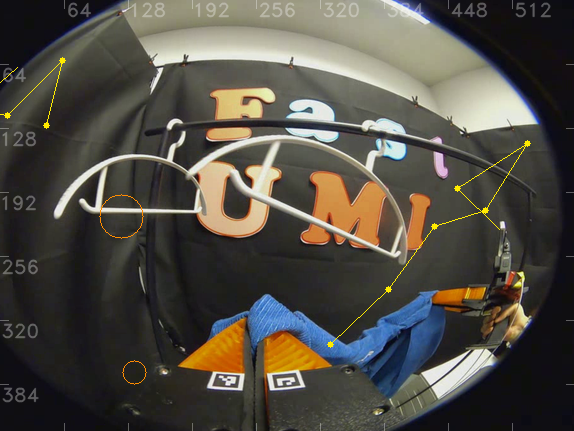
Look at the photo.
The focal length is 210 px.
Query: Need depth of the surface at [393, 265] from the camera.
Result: From the lens, the surface at [393, 265] is about 81.1 cm away.
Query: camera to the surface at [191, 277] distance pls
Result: The surface at [191, 277] sits 74.3 cm from the camera.
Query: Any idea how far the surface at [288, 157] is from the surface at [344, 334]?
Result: Measured in 3D, the distance from the surface at [288, 157] to the surface at [344, 334] is 94.7 cm.
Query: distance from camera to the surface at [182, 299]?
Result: The camera sees the surface at [182, 299] at a depth of 76.0 cm.
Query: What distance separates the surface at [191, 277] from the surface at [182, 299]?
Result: The surface at [182, 299] lies at a distance from the surface at [191, 277] of about 15.7 cm.
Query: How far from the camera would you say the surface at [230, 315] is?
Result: The distance from the camera to the surface at [230, 315] is 76.6 cm.
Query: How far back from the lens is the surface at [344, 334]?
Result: The camera sees the surface at [344, 334] at a depth of 80.8 cm.
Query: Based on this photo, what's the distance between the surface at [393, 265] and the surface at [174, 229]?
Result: The distance separating the surface at [393, 265] and the surface at [174, 229] is roughly 96.9 cm.
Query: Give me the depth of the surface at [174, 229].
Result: The surface at [174, 229] is at a depth of 73.2 cm.
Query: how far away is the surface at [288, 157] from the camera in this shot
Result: The surface at [288, 157] appears at a camera distance of 73.8 cm.
